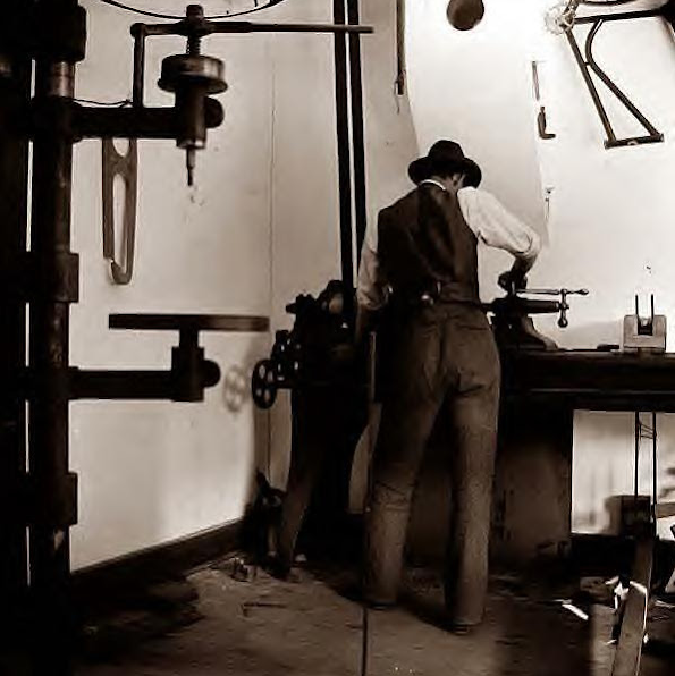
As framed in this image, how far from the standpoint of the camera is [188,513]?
4.02 metres

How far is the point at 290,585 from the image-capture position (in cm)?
390

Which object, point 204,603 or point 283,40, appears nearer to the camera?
point 204,603

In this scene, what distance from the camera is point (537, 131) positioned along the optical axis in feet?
14.1

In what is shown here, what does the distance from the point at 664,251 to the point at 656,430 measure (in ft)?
2.24

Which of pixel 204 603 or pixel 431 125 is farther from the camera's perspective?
pixel 431 125

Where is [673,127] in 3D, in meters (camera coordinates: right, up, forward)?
(1.28, 0.80, 4.13)

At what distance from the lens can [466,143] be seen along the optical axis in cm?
443

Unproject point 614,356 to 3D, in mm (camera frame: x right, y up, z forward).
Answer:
(909, -61, 3571)

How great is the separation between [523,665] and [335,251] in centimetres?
214

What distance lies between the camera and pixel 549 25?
4.27 meters

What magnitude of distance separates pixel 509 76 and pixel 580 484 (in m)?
1.65

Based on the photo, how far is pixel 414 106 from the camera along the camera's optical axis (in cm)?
454

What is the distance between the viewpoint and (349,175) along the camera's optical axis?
4.52m

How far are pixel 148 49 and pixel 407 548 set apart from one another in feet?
6.98

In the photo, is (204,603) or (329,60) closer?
(204,603)

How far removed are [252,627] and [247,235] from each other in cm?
173

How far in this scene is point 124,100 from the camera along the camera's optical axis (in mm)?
3434

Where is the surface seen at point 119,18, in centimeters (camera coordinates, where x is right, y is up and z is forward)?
(-69, 101, 345)

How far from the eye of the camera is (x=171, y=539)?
3.90 meters

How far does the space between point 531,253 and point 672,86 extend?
3.46 feet
